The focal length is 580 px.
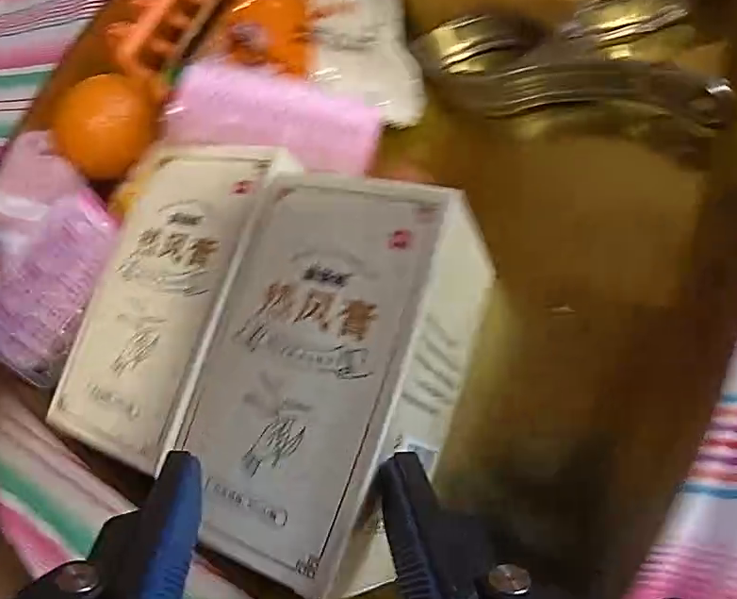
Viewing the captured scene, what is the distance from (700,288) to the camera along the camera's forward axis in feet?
0.518

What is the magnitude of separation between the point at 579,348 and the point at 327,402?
8.8cm

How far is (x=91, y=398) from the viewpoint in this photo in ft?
0.492

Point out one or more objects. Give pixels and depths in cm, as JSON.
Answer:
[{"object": "gold tin", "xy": [647, 183], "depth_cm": 18.0}]

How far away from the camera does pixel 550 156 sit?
0.192m

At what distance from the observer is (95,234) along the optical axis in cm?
18.8

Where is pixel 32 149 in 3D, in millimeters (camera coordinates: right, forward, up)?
(-136, 204, 63)

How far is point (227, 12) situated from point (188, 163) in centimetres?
6.2

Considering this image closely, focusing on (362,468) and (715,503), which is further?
(715,503)

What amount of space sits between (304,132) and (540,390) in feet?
0.340

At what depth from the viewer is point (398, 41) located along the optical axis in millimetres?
191

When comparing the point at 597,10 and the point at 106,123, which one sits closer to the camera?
the point at 597,10

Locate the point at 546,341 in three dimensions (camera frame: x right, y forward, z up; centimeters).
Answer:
(5.5, 17.4, -1.3)

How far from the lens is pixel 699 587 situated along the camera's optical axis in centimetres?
13.1

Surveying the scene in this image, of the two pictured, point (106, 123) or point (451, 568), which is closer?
point (451, 568)

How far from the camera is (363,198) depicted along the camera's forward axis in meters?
0.138

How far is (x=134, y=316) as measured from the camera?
154mm

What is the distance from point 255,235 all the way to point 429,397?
60 millimetres
